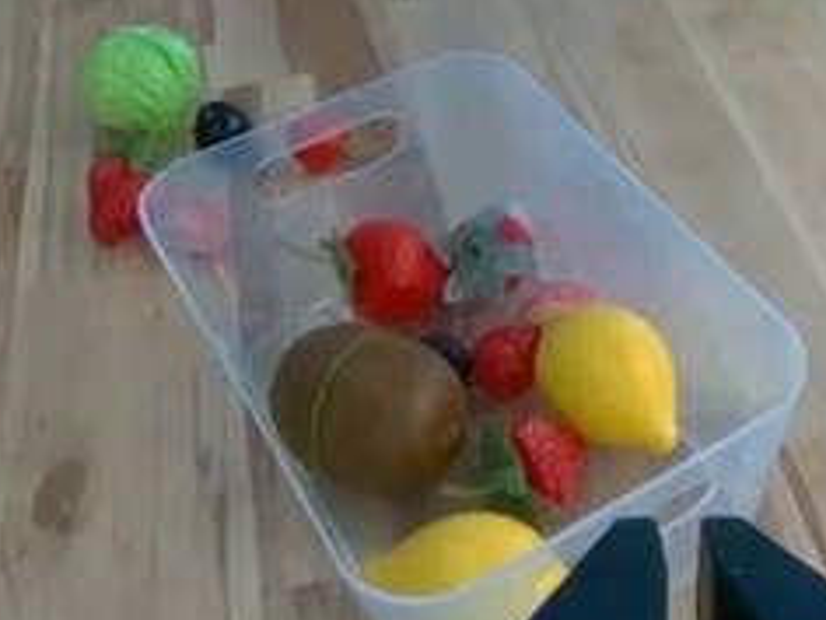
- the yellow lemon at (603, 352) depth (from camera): 33.1 cm
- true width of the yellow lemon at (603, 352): 4.1 cm
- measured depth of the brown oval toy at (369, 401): 35.4 cm
